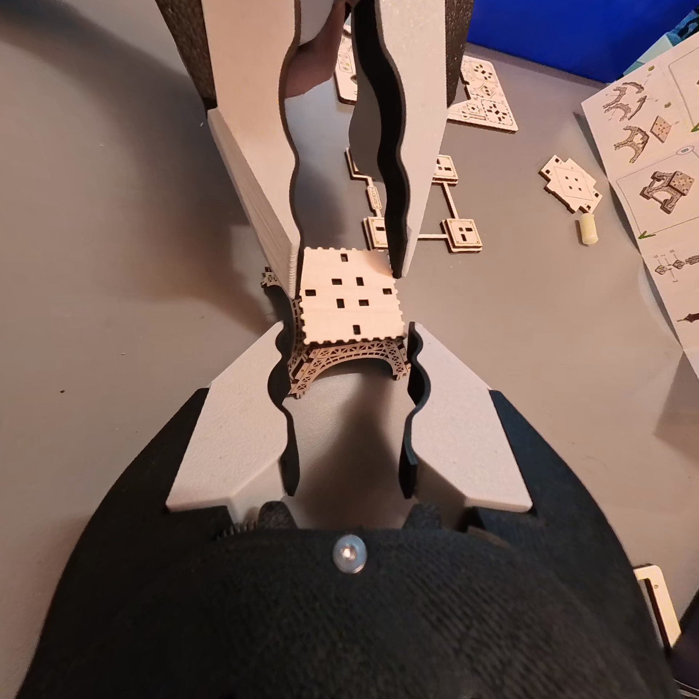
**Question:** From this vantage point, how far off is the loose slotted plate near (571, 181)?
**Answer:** Somewhere near 25.8 cm.

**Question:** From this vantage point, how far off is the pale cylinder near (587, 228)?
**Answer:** Somewhere near 23.6 cm.

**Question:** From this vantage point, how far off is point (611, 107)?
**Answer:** Somewhere near 27.9 cm.

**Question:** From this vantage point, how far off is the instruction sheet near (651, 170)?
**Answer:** Somewhere near 25.9 cm.

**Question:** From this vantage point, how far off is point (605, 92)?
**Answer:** Somewhere near 28.3 cm.

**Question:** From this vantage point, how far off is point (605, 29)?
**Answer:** Somewhere near 28.9 cm.

